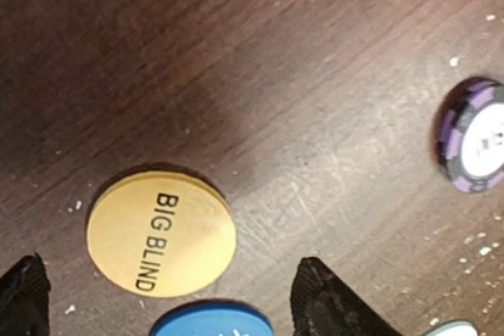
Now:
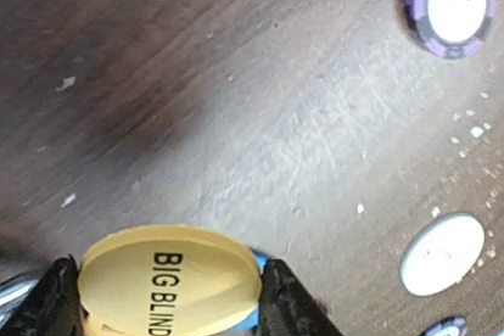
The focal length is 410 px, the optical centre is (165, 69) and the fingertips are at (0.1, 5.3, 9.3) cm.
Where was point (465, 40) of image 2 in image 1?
[490, 174]
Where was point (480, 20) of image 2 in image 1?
out of view
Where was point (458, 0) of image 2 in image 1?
[490, 136]
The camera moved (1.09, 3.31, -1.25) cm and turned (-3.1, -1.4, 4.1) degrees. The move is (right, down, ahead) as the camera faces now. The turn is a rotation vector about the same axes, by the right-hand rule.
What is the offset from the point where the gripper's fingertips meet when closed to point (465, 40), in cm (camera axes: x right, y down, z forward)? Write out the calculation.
Same point in image 1: (490, 174)
Lens distortion: too large to triangulate
Depth ≈ 12.2 cm
Right of the camera ≈ 11.0 cm
Down from the camera ≈ -1.0 cm
From the fingertips = (right, down, depth) − fingertips = (11.0, -1.0, 12.2) − (0.1, 5.3, 9.3) = (10.9, -6.3, 2.9) cm
If I closed now, would that point be between the fingertips? no
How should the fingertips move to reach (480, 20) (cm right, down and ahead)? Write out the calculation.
Same point in image 1: out of view, so can't triangulate
Depth ≈ 11.9 cm
Right of the camera ≈ 11.5 cm
Down from the camera ≈ -1.8 cm
From the fingertips = (right, down, depth) − fingertips = (11.5, -1.8, 11.9) − (0.1, 5.3, 9.3) = (11.4, -7.1, 2.6) cm
If I closed now, would that point be between the fingertips? no
